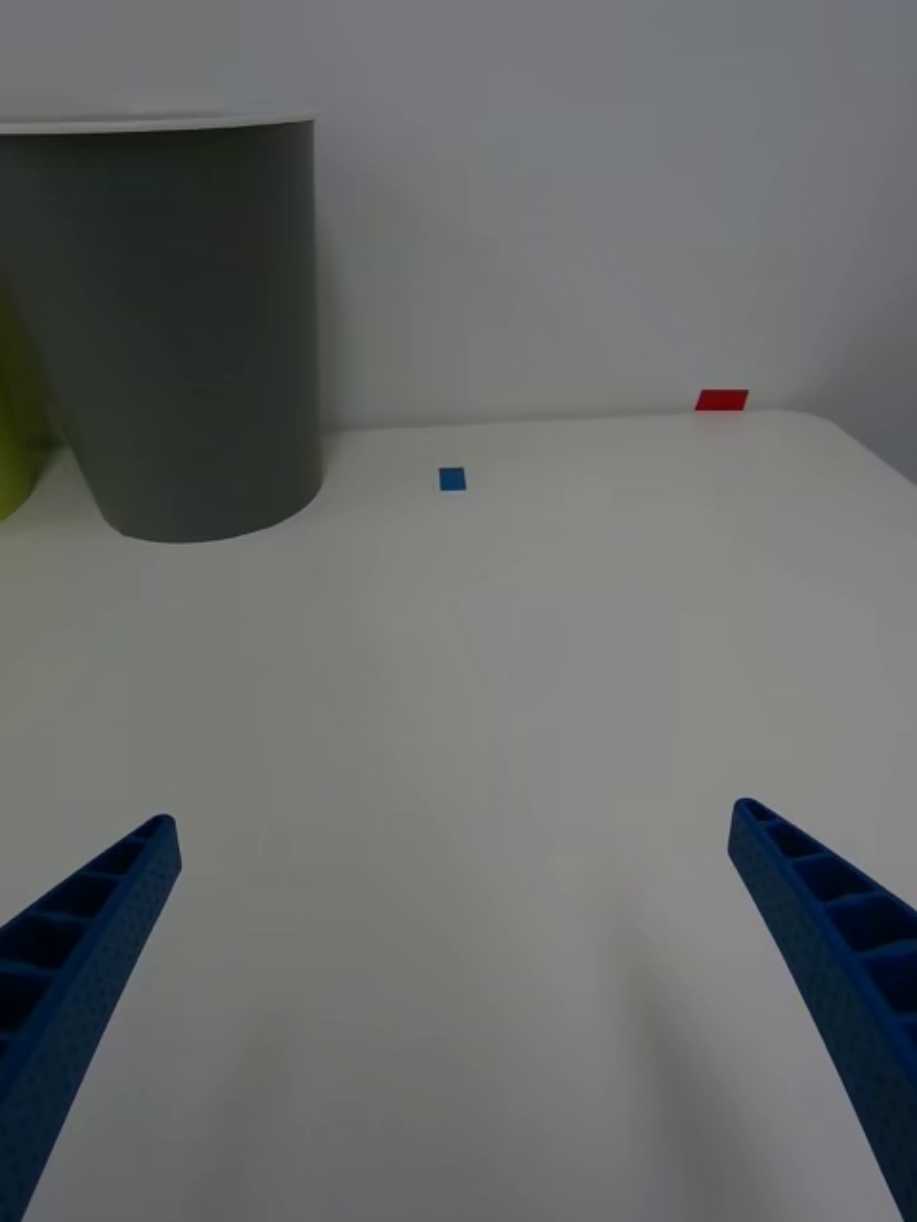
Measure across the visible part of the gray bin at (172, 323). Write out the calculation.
Real size ≈ 24.0 cm
Edges: (154, 121), (166, 541)
Apparent size = √((166 - 154)² + (541 - 121)²) = 420 px
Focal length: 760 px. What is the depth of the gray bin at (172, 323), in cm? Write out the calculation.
Distance from the camera = focal length · real size / apparent size = 760 · 24.0 / 420 = 43.4 cm
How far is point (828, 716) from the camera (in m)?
0.338
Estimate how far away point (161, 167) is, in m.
0.363
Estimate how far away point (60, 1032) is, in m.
0.103
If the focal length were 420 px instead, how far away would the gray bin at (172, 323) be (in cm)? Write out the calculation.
Distance from the camera = focal length · real size / apparent size = 420 · 24.0 / 420 = 24.0 cm
